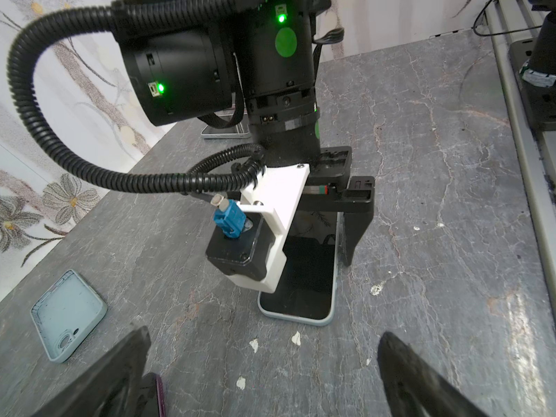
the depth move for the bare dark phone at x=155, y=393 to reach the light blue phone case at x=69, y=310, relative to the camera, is farther
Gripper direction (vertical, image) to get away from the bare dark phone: up.
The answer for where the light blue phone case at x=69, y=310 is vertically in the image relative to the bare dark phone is up.
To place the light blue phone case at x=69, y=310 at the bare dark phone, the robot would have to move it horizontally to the right in the image.
